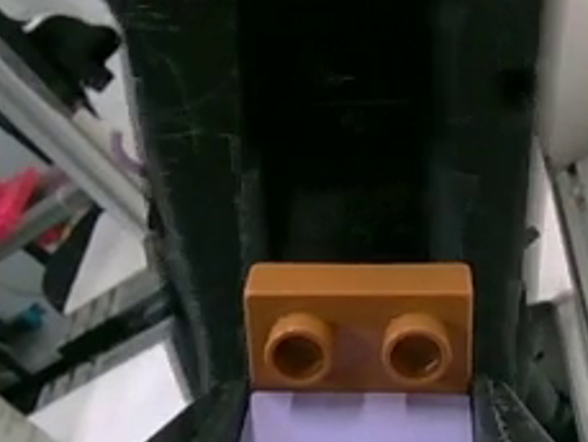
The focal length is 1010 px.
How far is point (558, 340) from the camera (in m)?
0.661
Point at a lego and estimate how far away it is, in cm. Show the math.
Location: (332, 325)
Endpoints: (247, 327), (471, 327)
Span in pixels = 471 - 247 = 224 px
True span: about 3.1 cm
Distance from the camera = focal length * true span / span in pixels = 1010 * 3.1 / 224 = 14.0 cm
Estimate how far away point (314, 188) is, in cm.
19.6
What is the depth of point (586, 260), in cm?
70.4
